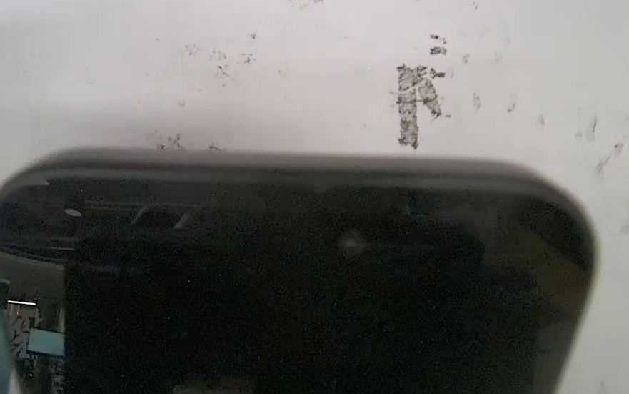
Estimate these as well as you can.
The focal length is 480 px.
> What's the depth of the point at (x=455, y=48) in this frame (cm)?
27.6cm
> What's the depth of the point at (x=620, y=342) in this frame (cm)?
21.8cm
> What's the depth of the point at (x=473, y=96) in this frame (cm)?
26.4cm
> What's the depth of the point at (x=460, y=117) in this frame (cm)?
25.8cm
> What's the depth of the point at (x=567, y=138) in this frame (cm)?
26.0cm
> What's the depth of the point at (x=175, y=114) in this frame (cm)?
24.6cm
